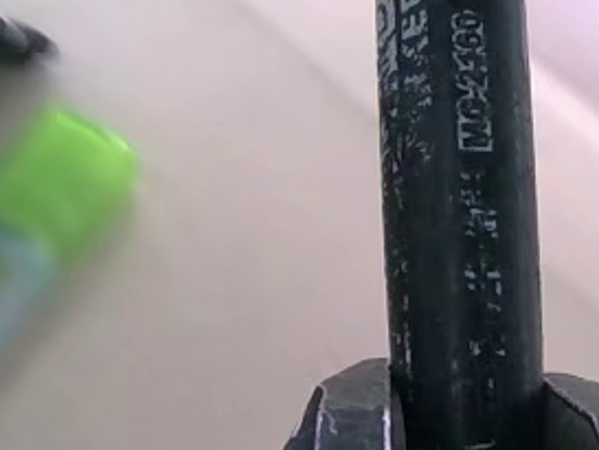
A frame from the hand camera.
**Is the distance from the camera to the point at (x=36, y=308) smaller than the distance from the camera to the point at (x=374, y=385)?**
no

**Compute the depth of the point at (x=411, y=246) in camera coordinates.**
91 mm

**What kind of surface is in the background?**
A plain, pale surface

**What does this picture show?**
A dark gripper holds a black marker with worn pale lettering above a pale surface, with a blurry bright green object and a small dark object off to the left.

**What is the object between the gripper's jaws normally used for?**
Writing or drawing

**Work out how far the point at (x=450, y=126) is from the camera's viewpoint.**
91 mm

